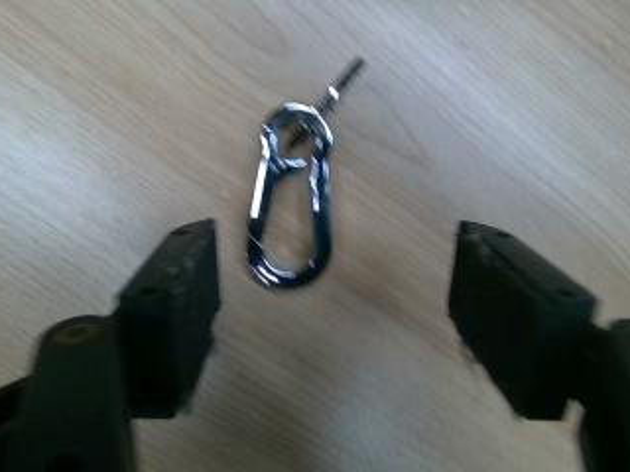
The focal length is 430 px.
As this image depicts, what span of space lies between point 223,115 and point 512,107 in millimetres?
82

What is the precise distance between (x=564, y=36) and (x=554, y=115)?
0.022 m

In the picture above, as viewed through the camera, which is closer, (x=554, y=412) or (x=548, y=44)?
(x=554, y=412)

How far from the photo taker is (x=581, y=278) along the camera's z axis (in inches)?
5.23

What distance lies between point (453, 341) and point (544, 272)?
6.0 cm

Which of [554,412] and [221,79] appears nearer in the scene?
[554,412]

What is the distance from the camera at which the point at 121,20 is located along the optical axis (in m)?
0.109

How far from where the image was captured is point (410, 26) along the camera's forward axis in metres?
0.118

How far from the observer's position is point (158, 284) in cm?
6.9

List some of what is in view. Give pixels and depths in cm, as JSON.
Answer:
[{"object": "shiny metal carabiner clip", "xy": [292, 203], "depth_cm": 12.0}]

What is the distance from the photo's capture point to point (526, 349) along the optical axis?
0.239 ft

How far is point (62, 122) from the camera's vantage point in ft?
0.361

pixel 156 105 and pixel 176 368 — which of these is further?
pixel 156 105

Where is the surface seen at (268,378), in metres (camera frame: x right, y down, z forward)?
(-0.014, 0.042, 0.125)

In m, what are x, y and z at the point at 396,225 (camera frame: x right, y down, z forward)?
(0.023, -0.003, 0.124)

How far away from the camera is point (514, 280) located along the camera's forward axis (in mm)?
76

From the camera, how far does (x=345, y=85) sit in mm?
118

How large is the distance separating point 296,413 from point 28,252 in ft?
0.288
